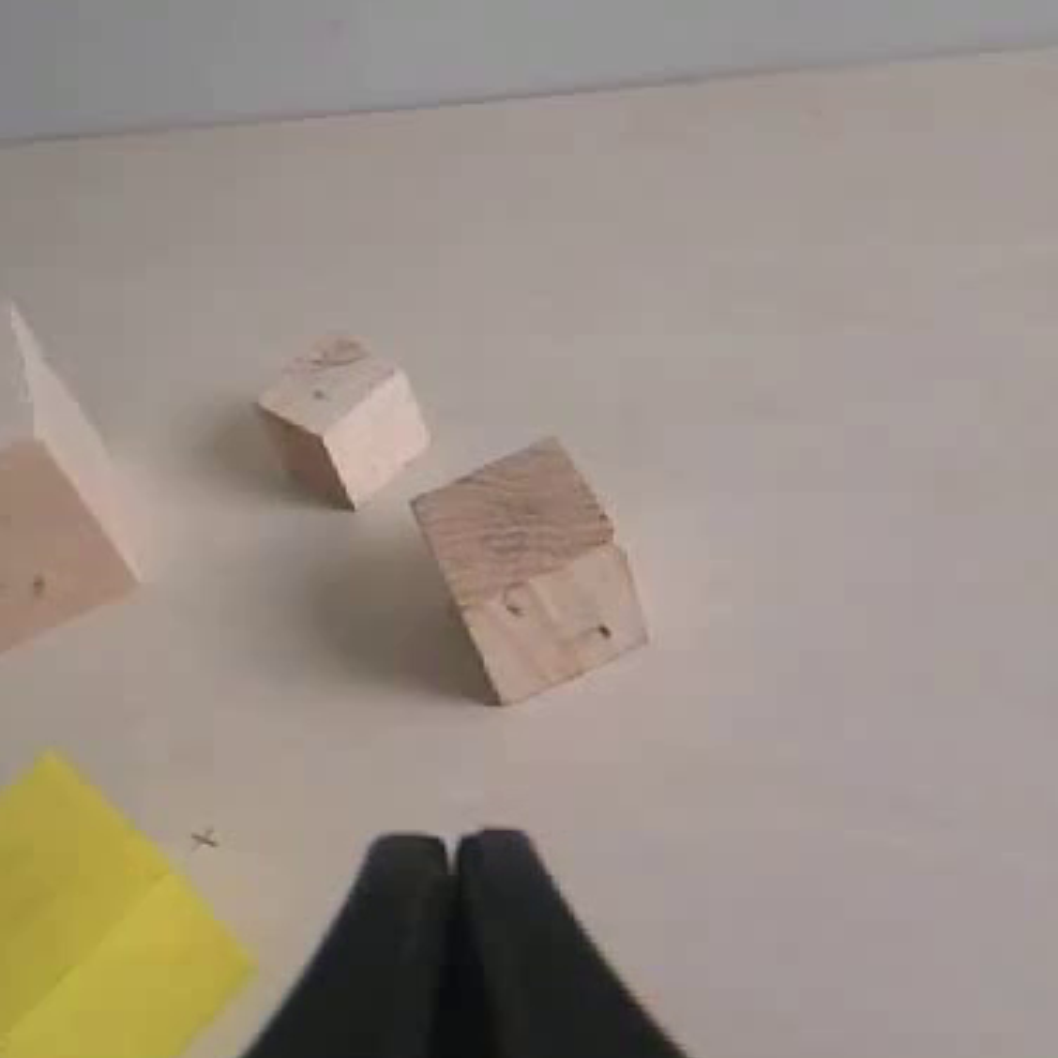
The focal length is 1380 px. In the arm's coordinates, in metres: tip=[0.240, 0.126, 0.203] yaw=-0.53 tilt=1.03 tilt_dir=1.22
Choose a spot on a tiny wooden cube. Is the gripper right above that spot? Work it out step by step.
Tiny wooden cube: pixel (536, 569)
Spot straight below the gripper: below the image
Error right in the image: about -0.026 m
Error up in the image: about 0.182 m
Image right, in the arm's axes = (cos(yaw), sin(yaw)) = (cos(-0.53), sin(-0.53)) = (0.863, -0.506)
Image up, in the arm's axes = (-sin(yaw), cos(yaw)) = (0.506, 0.863)
Move = error right * image right + error up * image up = -0.026 * (0.863, -0.506) + 0.182 * (0.506, 0.863) = (0.070, 0.170) m
New position = tip + move = (0.240, 0.126) + (0.070, 0.170) = (0.310, 0.296) m
Distance to move = sqrt(0.070^2 + 0.170^2) = 0.184 m
Lined up (within 0.02 m)? 0.184 >= 0.02, so no
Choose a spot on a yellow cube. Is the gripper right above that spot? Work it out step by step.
Yellow cube: pixel (49, 927)
Spot straight below the gripper: below the image
Error right in the image: about -0.146 m
Error up in the image: about 0.086 m
Image right, in the arm's axes = (cos(yaw), sin(yaw)) = (cos(-0.53), sin(-0.53)) = (0.863, -0.506)
Image up, in the arm's axes = (-sin(yaw), cos(yaw)) = (0.506, 0.863)
Move = error right * image right + error up * image up = -0.146 * (0.863, -0.506) + 0.086 * (0.506, 0.863) = (-0.082, 0.148) m
New position = tip + move = (0.240, 0.126) + (-0.082, 0.148) = (0.158, 0.274) m
Distance to move = sqrt((-0.082)^2 + 0.148^2) = 0.169 m
Lined up (within 0.02 m)? 0.169 >= 0.02, so no
